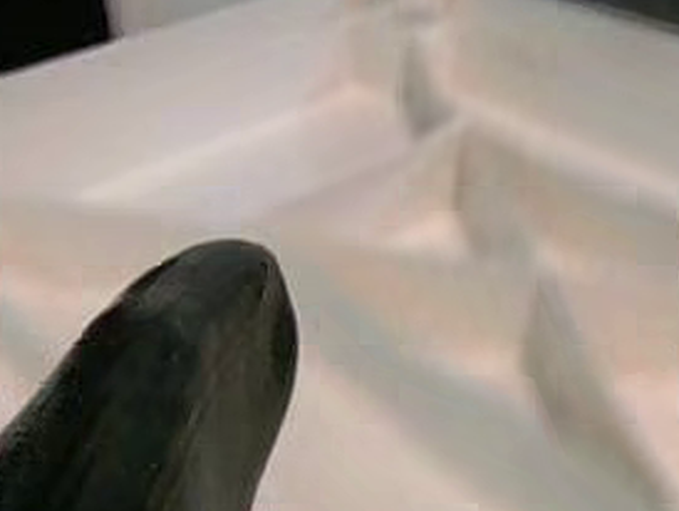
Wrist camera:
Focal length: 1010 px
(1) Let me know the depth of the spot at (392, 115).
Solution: Close to 46.9 centimeters.
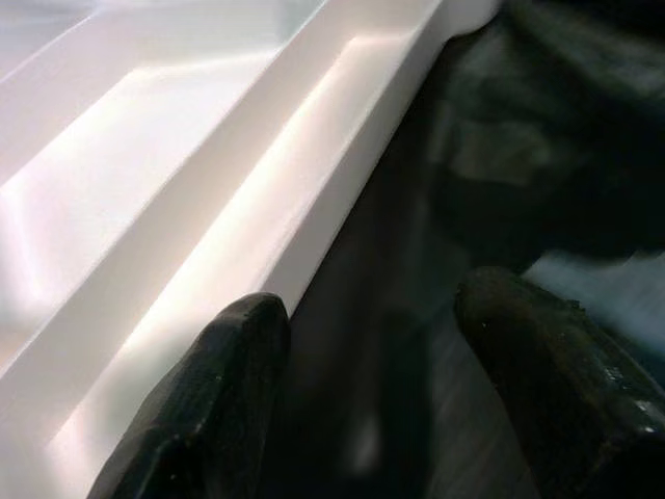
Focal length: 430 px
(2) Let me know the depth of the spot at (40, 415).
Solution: Close to 13.6 centimeters.
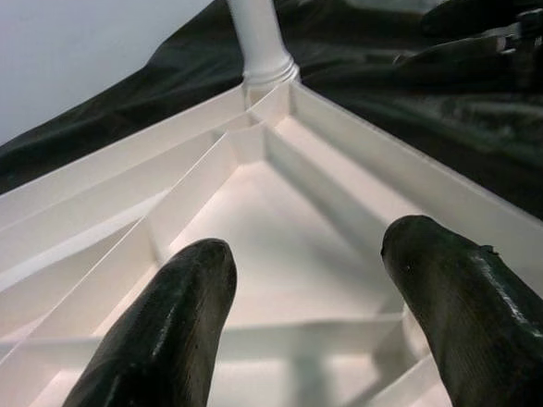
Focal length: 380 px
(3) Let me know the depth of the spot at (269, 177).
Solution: Close to 28.8 centimeters.
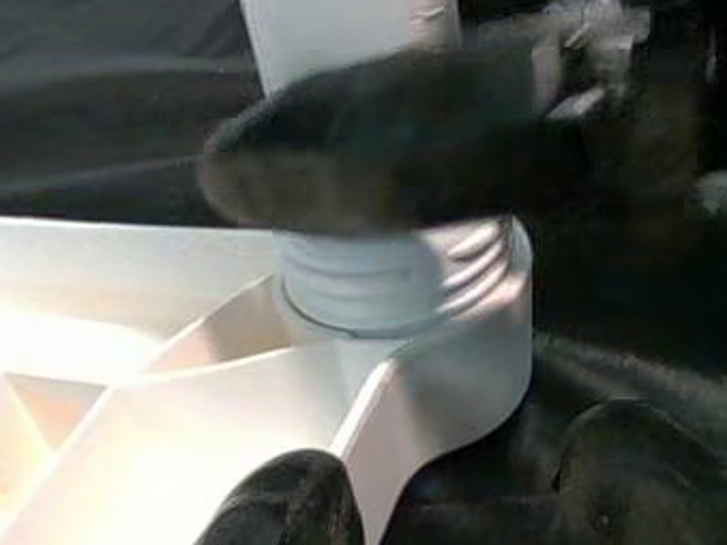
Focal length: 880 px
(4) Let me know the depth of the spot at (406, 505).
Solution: Close to 18.9 centimeters.
